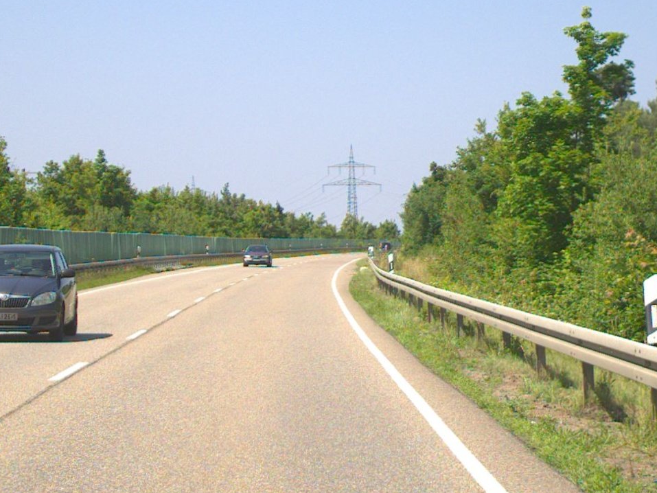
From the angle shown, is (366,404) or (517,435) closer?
(517,435)

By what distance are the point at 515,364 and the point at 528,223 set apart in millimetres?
36097

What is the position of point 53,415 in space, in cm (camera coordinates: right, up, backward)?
(-237, -144, -2017)

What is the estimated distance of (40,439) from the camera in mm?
17898

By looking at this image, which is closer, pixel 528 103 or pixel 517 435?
pixel 517 435

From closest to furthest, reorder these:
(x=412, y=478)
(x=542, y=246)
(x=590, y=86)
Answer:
(x=412, y=478)
(x=590, y=86)
(x=542, y=246)

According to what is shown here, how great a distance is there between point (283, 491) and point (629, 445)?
15.8 feet

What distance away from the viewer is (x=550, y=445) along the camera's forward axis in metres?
18.2

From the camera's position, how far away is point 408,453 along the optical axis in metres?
17.1

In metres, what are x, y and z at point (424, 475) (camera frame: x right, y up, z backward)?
(0.63, -1.49, -15.37)

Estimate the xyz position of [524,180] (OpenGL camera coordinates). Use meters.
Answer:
(5.41, 1.80, -64.83)

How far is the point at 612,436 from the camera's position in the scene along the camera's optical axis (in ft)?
64.0

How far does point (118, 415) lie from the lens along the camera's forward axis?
2039 centimetres

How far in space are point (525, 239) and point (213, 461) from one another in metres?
46.3

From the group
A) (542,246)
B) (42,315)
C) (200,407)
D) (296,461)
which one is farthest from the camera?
(542,246)

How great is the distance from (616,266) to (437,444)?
2439 centimetres

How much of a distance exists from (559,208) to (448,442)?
3541cm

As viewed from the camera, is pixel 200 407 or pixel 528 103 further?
pixel 528 103

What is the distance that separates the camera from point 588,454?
17.1 m

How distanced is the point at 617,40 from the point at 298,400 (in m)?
31.3

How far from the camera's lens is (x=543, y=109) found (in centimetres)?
5299

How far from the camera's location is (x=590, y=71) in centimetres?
5236

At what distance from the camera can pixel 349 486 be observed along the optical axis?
1474 centimetres
